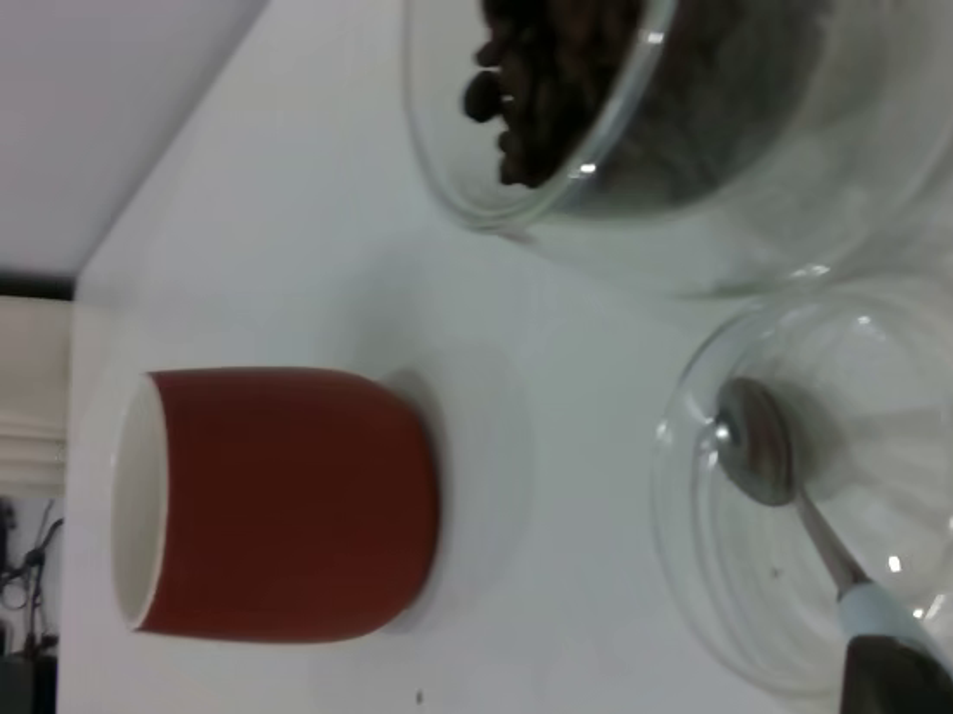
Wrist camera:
Prompt: If the robot turns its camera a little to the left, does the red cup move toward the middle of the view?
Response: yes

Prompt: Would the left-right distance between the lid and the red cup start shrinking if the lid rolled toward the right of the picture?
Response: no

